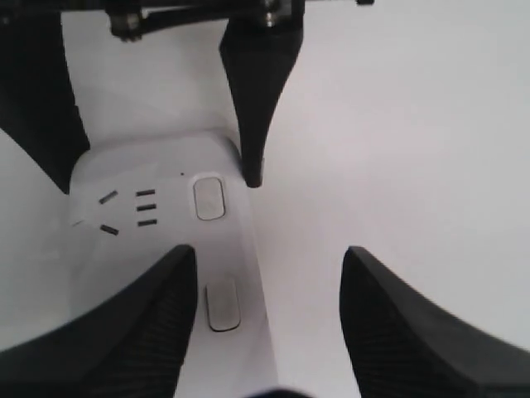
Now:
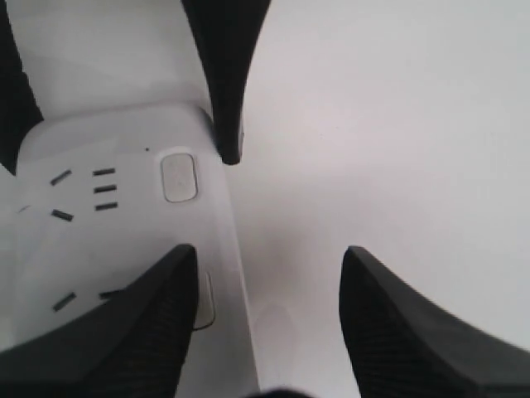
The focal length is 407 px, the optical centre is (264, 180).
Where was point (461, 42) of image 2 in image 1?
[456, 78]
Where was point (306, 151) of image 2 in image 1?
[318, 173]
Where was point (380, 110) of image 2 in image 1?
[383, 138]
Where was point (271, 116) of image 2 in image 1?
[288, 142]
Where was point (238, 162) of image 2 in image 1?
[259, 185]
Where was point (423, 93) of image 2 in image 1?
[421, 123]
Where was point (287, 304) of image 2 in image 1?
[302, 306]
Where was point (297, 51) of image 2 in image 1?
[311, 85]
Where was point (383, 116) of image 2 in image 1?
[385, 143]
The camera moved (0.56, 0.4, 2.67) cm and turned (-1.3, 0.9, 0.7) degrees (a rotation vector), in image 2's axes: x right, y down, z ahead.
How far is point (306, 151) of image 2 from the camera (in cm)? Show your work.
In image 1: (318, 173)
Lens distortion: small
Corrected for the turn = (318, 173) rotated by (1.3, -0.9, -0.7) degrees = (311, 163)
Disparity in y = 163 − 151 = 12 px
Pixels from centre = 163 − 180 = -17 px
Depth = (focal length × move down − pixels from centre × move ahead) / disparity = (407 × 0.4 − (-17) × 2.67) / 12 = (162.8 − (-45.39)) / 12 = 208.19 / 12 = 17.3 cm
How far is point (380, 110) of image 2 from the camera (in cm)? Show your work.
In image 1: (383, 138)
Lens distortion: small
Corrected for the turn = (383, 138) rotated by (1.3, -0.9, -0.7) degrees = (376, 127)
Disparity in y = 127 − 110 = 17 px
Pixels from centre = 127 − 180 = -53 px
Depth = (focal length × move down − pixels from centre × move ahead) / disparity = (407 × 0.4 − (-53) × 2.67) / 17 = (162.8 − (-141.51)) / 17 = 304.31 / 17 = 17.9 cm
